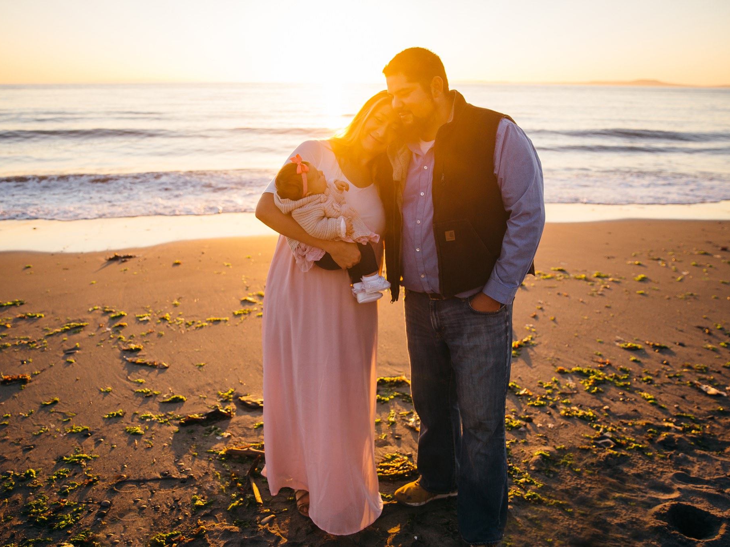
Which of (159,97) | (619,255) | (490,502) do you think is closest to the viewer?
(490,502)

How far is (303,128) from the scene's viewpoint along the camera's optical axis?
25.6 metres

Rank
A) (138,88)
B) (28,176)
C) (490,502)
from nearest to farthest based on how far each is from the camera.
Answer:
1. (490,502)
2. (28,176)
3. (138,88)

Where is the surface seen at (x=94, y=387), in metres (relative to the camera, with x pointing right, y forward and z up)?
(-2.26, 3.91, -0.95)

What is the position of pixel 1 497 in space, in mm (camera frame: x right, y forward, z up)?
(-2166, 2803, -1335)

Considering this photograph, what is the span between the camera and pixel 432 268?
2320mm

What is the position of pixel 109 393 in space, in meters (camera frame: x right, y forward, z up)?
(-2.09, 3.83, -0.99)

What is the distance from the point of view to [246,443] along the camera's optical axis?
3359 millimetres

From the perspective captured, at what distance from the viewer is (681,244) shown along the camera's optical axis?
24.7 feet

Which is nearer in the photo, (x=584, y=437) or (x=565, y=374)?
(x=584, y=437)

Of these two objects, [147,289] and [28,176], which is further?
[28,176]

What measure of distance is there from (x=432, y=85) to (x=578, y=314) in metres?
3.92

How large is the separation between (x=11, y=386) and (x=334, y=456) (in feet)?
10.0

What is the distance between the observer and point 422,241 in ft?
7.57

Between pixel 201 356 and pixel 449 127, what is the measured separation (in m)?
3.35

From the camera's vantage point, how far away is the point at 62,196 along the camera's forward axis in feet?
38.7

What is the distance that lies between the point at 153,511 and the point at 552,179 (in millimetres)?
14522

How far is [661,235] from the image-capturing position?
8151mm

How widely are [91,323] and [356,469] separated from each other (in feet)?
12.2

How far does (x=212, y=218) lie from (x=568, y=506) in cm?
861

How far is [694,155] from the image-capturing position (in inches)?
775

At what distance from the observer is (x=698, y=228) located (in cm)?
859

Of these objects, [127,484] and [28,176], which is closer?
[127,484]
